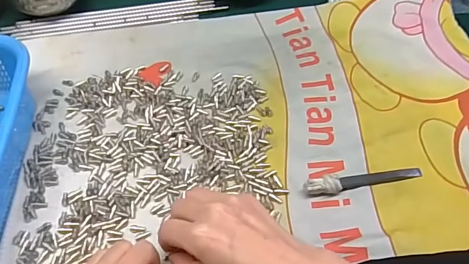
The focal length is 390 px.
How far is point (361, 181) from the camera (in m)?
0.34
